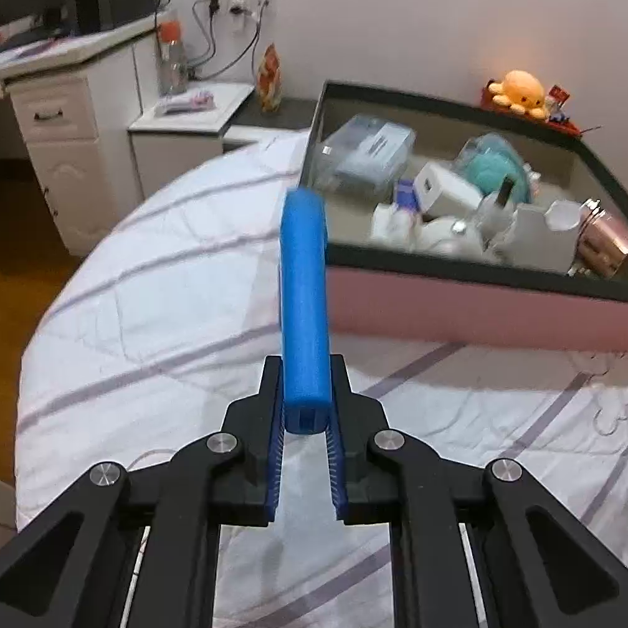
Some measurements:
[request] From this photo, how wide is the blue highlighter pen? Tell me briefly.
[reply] Around 1.3 cm across.
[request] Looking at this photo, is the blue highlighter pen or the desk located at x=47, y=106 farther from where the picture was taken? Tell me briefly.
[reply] The desk lies farther out.
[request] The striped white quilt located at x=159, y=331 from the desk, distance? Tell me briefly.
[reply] Estimated: 98.1 cm.
